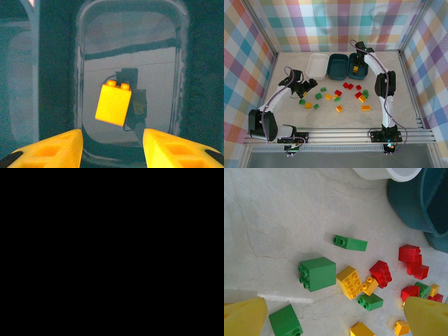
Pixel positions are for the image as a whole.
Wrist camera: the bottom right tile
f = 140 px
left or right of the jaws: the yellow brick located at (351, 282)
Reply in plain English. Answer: Right, I think.
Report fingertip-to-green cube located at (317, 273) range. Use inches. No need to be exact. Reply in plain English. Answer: Looks like 3 inches.
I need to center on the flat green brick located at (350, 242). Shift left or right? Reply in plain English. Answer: Right, I think.
